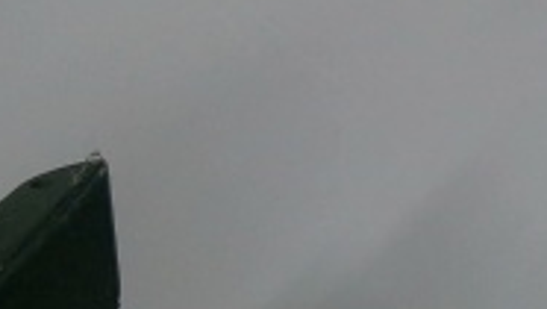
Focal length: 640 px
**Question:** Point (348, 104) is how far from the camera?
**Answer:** 174 mm

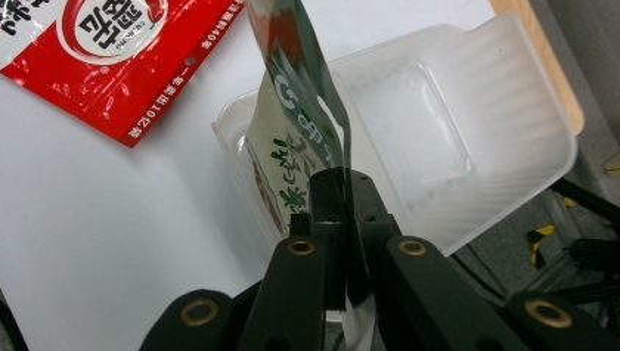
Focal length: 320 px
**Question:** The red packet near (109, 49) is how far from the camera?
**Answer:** 233 mm

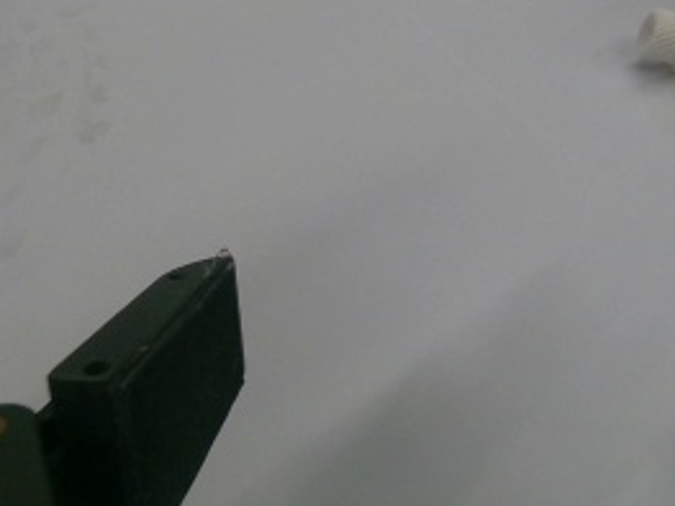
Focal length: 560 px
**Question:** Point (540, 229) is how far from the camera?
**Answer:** 167 mm

